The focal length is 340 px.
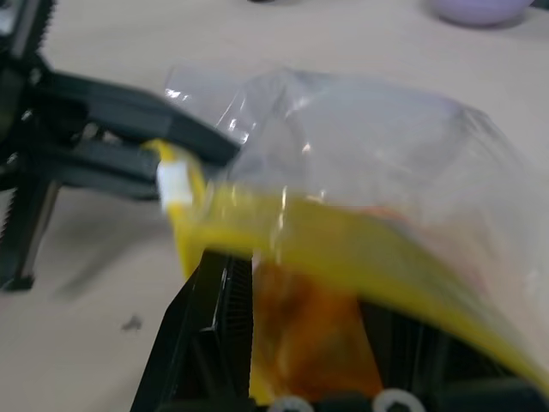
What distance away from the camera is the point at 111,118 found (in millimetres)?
106

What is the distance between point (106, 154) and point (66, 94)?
0.025 meters

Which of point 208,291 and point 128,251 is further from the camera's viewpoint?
point 128,251

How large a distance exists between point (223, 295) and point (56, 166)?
7.9cm

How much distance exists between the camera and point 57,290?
0.145 meters

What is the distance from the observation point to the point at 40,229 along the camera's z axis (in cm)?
11.4

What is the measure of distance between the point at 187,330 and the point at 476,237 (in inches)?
5.99

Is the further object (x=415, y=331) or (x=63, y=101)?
(x=63, y=101)

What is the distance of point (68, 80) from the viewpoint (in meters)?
0.110

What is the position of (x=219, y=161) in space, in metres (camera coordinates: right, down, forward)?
(-0.017, -0.015, 0.116)

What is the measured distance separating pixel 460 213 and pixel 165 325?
6.19 inches

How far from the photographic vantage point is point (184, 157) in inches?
4.07

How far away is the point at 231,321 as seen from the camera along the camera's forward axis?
6.5 cm

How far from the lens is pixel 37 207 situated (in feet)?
0.360

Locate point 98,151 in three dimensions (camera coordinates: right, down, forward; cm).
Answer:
(-5.4, -1.7, 10.6)

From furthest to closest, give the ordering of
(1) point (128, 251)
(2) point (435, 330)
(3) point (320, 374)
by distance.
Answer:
(1) point (128, 251) > (3) point (320, 374) > (2) point (435, 330)

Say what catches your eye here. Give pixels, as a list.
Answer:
- orange snack (308, 335)

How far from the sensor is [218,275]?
68 mm
